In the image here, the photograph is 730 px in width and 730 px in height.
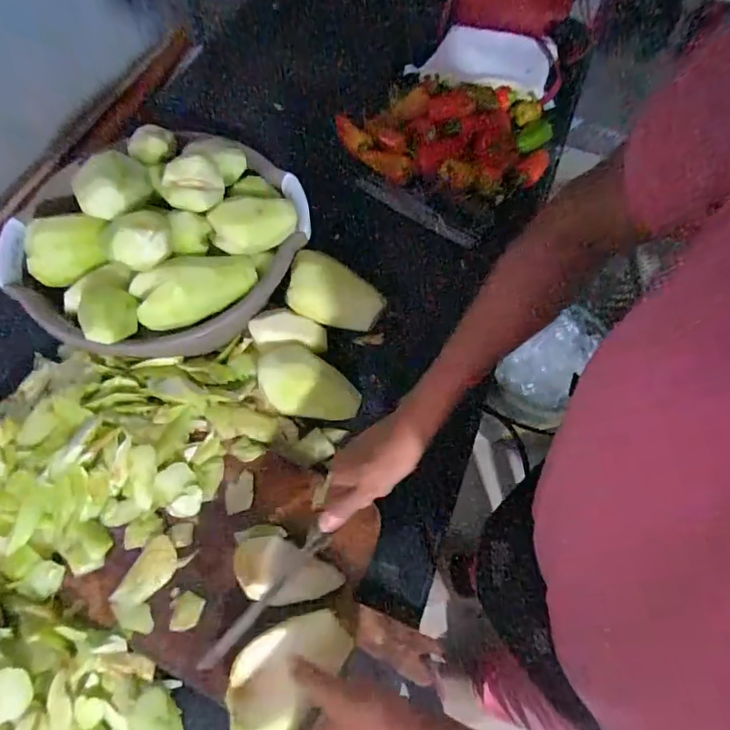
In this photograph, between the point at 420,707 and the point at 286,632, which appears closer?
the point at 420,707

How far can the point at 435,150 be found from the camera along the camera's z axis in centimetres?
84.6

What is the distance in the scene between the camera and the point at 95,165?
56.5 centimetres

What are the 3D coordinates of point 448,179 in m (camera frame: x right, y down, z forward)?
(0.136, -0.307, 0.839)

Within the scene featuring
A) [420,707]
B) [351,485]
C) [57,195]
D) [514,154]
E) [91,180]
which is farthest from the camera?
[514,154]

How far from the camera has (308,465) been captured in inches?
24.51

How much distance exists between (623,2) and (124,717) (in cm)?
137.6

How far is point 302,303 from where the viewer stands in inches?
26.65

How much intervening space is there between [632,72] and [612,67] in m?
0.039

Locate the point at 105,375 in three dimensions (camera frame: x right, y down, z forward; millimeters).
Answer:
(-327, 12, 633)

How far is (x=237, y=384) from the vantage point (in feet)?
2.179

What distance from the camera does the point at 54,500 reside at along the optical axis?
22.42 inches

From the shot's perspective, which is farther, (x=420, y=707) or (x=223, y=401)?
(x=223, y=401)

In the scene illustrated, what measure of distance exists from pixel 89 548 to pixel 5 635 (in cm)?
10.0

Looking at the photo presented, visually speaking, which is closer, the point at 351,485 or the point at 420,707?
the point at 420,707

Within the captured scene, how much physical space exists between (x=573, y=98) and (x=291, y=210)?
0.630 metres

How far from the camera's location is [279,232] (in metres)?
0.631

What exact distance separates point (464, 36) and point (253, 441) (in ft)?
2.914

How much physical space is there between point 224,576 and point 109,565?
129mm

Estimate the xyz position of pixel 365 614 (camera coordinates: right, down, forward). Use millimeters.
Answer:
(-1, 254, 536)

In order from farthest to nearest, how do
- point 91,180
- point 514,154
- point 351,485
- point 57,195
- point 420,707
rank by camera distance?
1. point 514,154
2. point 57,195
3. point 91,180
4. point 351,485
5. point 420,707

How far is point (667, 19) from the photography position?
103.2 centimetres

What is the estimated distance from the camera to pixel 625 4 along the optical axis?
39.31 inches
